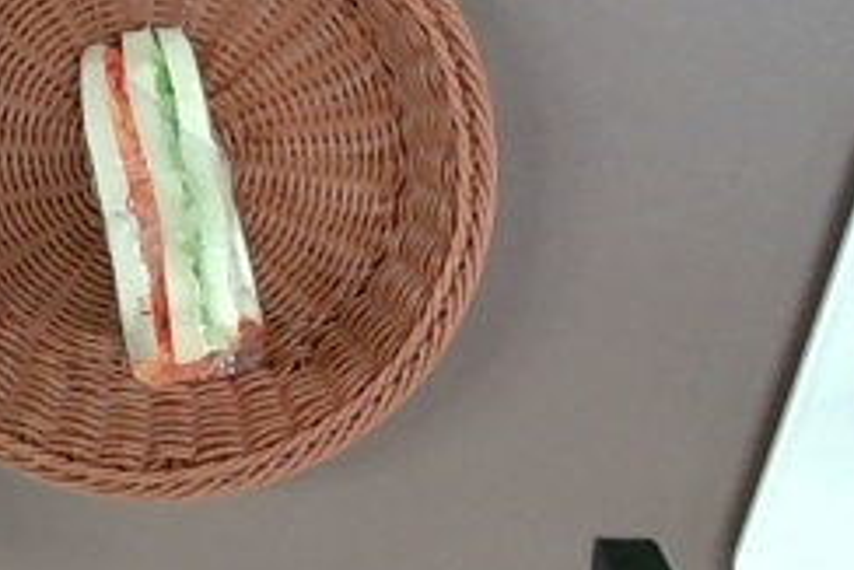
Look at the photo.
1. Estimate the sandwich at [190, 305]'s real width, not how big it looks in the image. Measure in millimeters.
approx. 51 mm
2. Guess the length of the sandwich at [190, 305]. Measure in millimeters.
approx. 146 mm
